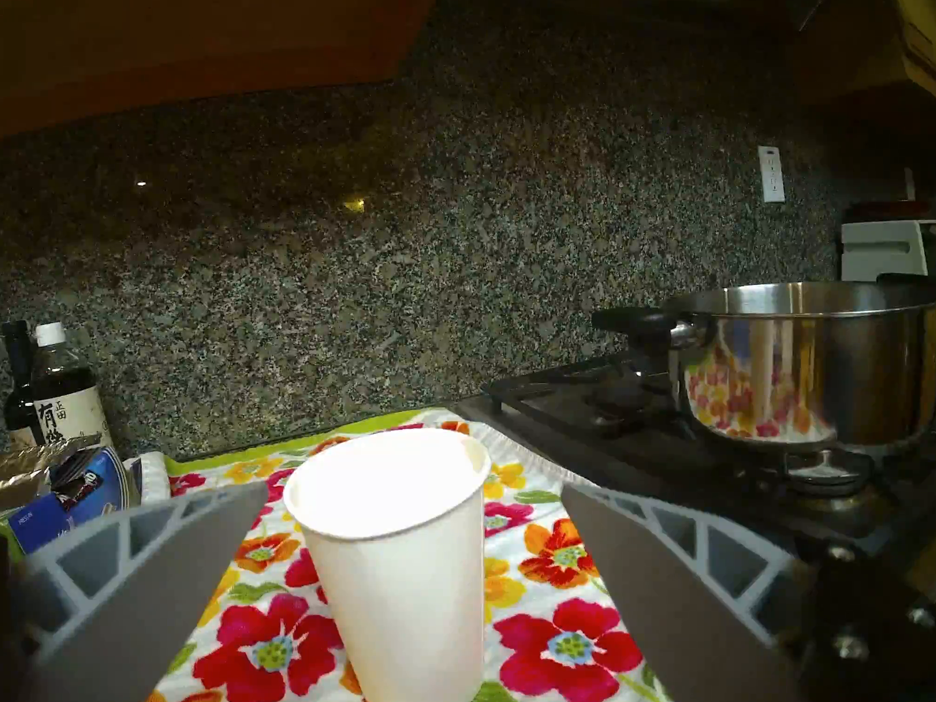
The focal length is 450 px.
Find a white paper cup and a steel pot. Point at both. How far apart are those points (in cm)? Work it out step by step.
White paper cup: pixel (386, 507), depth: about 21.1 cm
Steel pot: pixel (788, 366), depth: about 23.2 cm
Offset in the image plane: about 23.6 cm
Depth offset = 23.2 - 21.1 = 2.1 cm
Straight-line distance = sqrt(offset in the image plane^2 + depth offset^2) = sqrt(23.6^2 + 2.1^2) = 23.7 cm
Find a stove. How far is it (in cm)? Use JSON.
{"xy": [601, 418], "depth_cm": 45.0}
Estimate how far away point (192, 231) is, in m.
0.546
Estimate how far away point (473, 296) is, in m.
0.659
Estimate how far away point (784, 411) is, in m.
0.240
